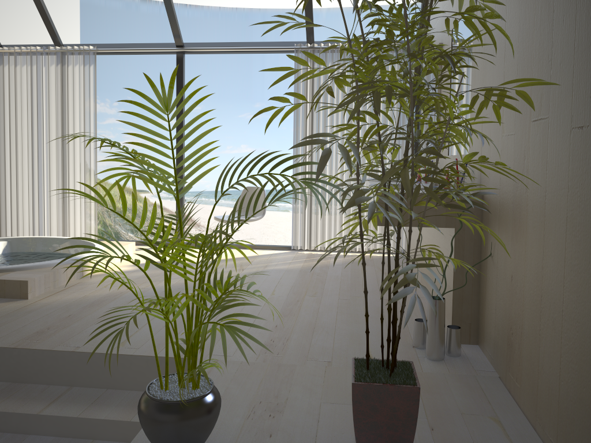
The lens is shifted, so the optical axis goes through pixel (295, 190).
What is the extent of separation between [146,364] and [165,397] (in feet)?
3.09

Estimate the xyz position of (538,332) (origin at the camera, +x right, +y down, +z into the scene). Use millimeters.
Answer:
(846, 494, 1781)

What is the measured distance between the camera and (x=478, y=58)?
273 cm

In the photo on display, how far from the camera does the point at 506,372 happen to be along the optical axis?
2131 mm

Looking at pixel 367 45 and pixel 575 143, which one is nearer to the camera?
pixel 367 45

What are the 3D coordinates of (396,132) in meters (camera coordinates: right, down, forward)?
(0.29, -0.17, 1.47)

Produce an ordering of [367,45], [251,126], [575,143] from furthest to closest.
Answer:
1. [251,126]
2. [575,143]
3. [367,45]

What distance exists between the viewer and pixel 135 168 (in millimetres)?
14829

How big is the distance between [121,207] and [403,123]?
11486mm

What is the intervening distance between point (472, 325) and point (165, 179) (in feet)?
6.05

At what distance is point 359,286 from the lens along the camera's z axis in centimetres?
381

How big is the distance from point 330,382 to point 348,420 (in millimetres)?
317

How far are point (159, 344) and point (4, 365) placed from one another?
0.74m

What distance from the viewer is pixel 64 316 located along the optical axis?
2.99m

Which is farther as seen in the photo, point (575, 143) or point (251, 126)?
point (251, 126)

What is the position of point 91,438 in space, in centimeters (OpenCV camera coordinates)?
(-86, 105, 216)

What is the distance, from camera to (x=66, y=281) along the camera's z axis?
3776 millimetres

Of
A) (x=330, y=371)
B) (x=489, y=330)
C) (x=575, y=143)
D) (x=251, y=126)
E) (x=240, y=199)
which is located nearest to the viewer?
(x=575, y=143)

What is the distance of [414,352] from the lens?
2.50 metres

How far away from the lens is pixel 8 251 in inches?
192

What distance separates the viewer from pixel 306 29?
507cm

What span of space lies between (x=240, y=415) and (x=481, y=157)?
4.14 ft

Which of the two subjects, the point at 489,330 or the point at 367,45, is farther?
the point at 489,330
